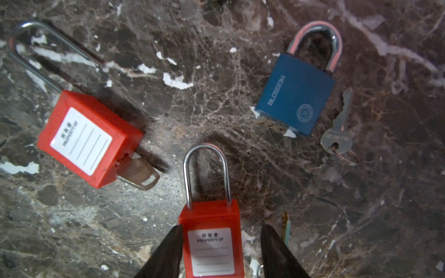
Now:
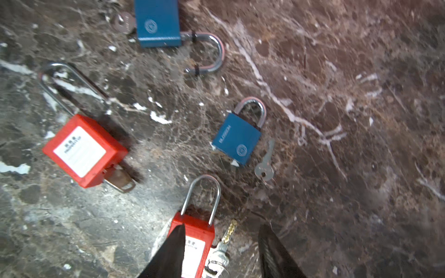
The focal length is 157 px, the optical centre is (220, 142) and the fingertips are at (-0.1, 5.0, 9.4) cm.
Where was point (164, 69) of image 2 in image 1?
[171, 3]
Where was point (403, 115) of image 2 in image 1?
out of view
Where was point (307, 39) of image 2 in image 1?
out of view
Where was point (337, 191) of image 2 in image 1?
out of view
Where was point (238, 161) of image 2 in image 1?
[297, 130]
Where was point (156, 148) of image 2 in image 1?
[178, 124]
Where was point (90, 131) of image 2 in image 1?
[87, 113]
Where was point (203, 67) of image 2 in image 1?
out of view
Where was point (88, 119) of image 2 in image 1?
[82, 97]
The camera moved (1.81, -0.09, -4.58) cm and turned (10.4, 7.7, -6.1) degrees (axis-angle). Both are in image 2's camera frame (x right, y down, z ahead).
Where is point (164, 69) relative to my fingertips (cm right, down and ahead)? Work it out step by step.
Match in image 1: (171, 3)
Lens distortion: small
Corrected for the turn = (171, 3) rotated by (-10.4, -7.7, 6.1) degrees = (168, 38)
Shift in y = 38 − 69 = -31 px
Pixels from centre = 38 − 142 = -104 px
Depth = (focal length × move down − pixels from centre × move ahead) / shift = (157 × (-0.09) − (-104) × (-4.58)) / (-31) = (-14.13 − 476.32) / (-31) = -490.45 / (-31) = 15.8 cm
Right of the camera ≈ -5.6 cm
Down from the camera ≈ -6.9 cm
Offset = (right, down, depth) − fingertips = (-5.6, -6.9, 15.8) − (-0.1, 5.0, 9.4) = (-5.5, -11.9, 6.4) cm
Between the fingers? no
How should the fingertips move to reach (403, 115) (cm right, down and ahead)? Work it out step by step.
Match in image 1: out of view, so can't triangulate
Depth ≈ 18.4 cm
Right of the camera ≈ 21.5 cm
Down from the camera ≈ -3.0 cm
Offset = (right, down, depth) − fingertips = (21.5, -3.0, 18.4) − (-0.1, 5.0, 9.4) = (21.6, -8.0, 9.0) cm
Between the fingers? no
